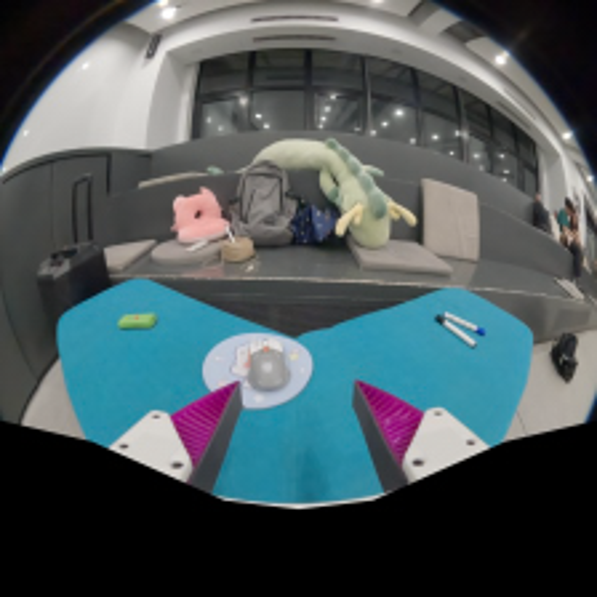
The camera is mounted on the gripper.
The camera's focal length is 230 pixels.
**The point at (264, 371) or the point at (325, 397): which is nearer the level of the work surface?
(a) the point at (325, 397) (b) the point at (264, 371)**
a

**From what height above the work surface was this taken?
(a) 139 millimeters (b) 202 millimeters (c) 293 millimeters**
c

